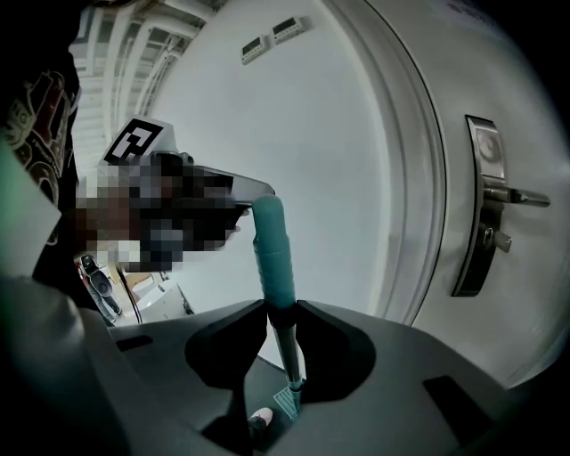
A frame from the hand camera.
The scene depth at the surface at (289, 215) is 12 inches.
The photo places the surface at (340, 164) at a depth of 9 inches.
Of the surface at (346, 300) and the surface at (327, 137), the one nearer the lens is the surface at (327, 137).
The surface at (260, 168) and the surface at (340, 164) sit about 7 inches from each other.
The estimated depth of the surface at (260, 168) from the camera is 12 inches.
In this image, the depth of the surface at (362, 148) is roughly 8 inches.
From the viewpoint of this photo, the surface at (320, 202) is 10 inches away.
